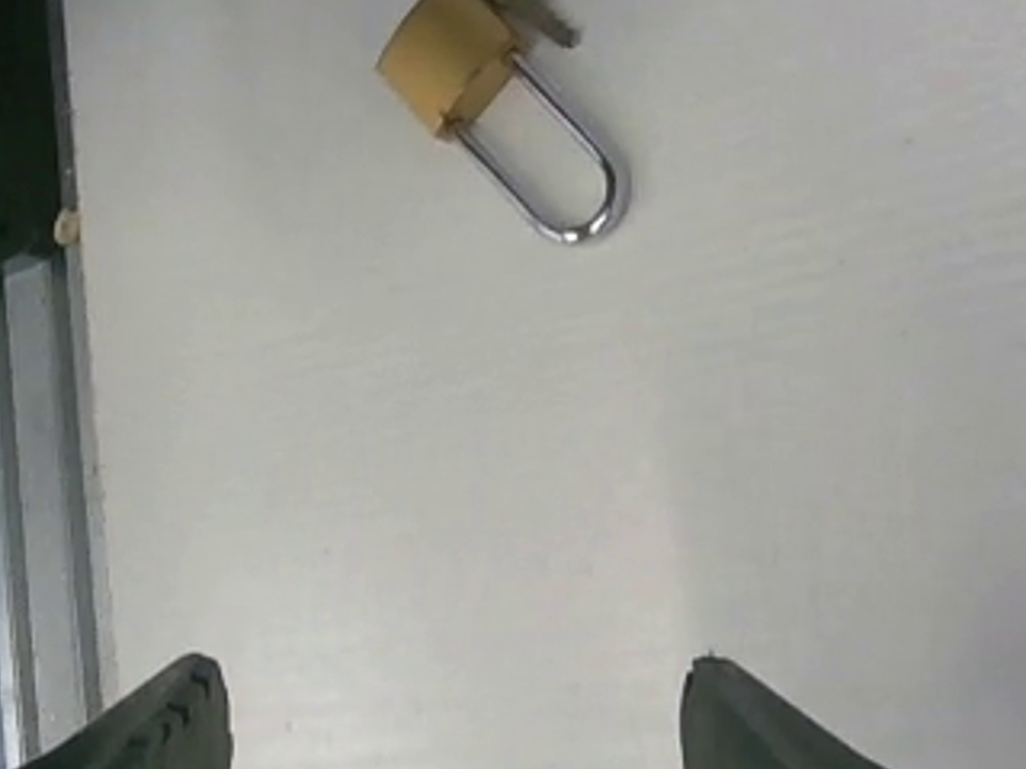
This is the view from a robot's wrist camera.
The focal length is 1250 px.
camera to the small brass padlock distance pls
[A] 1.5 in
[B] 11.4 in
[C] 5.8 in
[D] 2.9 in
-> [B]
Can the hand, opened 0.4 in, get around the small brass padlock?
[A] Yes
[B] No
-> [B]
